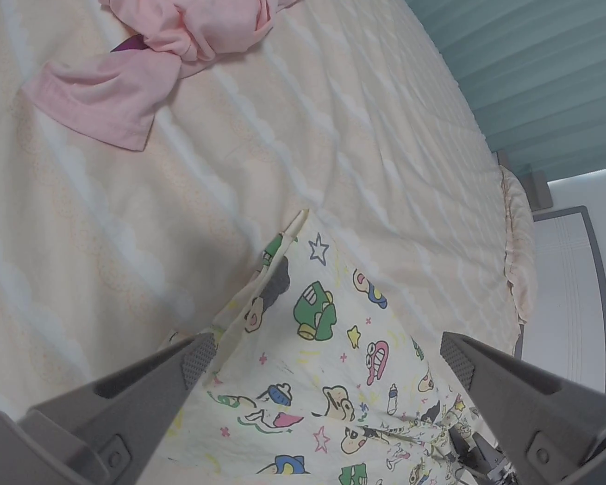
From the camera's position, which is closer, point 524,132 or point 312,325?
point 312,325

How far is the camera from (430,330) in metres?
0.33

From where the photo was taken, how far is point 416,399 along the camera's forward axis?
0.915 feet

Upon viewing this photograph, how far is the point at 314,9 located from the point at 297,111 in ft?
0.74

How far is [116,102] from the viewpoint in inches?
4.75

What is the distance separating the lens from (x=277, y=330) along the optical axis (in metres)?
0.16

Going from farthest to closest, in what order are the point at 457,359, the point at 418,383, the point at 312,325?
the point at 418,383 → the point at 312,325 → the point at 457,359

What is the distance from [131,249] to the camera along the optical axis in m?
0.14

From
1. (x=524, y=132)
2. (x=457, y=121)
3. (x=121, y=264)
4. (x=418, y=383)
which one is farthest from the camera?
(x=524, y=132)

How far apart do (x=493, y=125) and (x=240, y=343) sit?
1.69 metres

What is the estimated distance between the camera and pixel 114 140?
130mm

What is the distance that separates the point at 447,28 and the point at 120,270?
1530 millimetres

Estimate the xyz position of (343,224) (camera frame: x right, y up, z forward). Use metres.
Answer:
(0.041, 0.018, 0.243)

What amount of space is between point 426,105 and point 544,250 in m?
1.19

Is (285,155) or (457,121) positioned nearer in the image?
(285,155)

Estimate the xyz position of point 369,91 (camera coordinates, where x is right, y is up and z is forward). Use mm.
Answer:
(100, 235, 322)

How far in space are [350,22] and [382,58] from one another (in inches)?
3.61

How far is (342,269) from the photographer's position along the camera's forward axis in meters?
0.22

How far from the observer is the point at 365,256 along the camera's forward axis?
0.25m

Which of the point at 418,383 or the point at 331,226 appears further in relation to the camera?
the point at 418,383

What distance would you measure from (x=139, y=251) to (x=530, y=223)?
1.54m

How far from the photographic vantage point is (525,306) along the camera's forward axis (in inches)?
31.34

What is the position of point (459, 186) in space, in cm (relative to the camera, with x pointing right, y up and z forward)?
(37.4, 12.9, 49.5)
